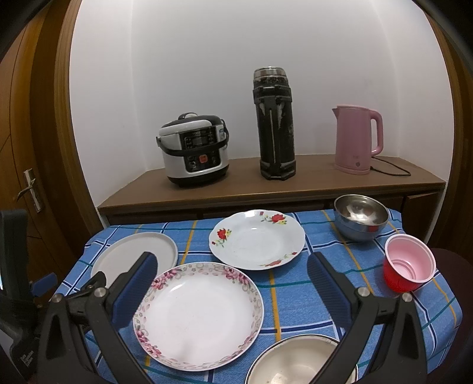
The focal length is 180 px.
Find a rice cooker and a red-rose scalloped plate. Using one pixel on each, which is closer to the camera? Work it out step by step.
Rice cooker: at (195, 148), depth ≈ 47.5 cm
Red-rose scalloped plate: at (257, 239), depth ≈ 35.2 cm
Comparison: 35.2 < 47.5
Closer to the camera: red-rose scalloped plate
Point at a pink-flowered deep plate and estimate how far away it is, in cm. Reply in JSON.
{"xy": [198, 315], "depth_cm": 21.4}
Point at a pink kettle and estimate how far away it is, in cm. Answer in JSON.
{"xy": [358, 139], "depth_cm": 45.5}
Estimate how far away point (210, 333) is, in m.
0.19
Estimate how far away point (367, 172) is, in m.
0.49
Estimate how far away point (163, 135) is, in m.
0.48
